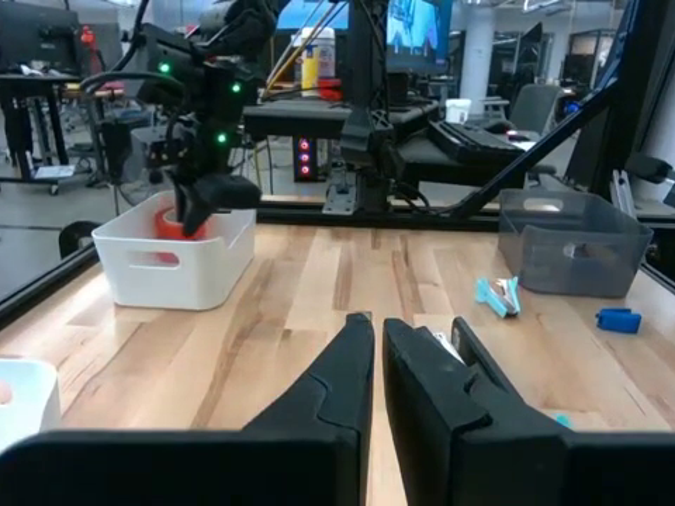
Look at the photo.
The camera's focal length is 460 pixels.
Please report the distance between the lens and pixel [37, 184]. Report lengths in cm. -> 307.3
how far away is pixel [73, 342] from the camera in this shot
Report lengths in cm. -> 35.4
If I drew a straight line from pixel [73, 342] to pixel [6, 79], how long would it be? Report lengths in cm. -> 311.9
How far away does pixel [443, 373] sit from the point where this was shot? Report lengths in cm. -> 7.5
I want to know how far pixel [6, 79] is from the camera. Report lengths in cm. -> 267.9
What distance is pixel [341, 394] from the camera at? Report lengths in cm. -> 6.7
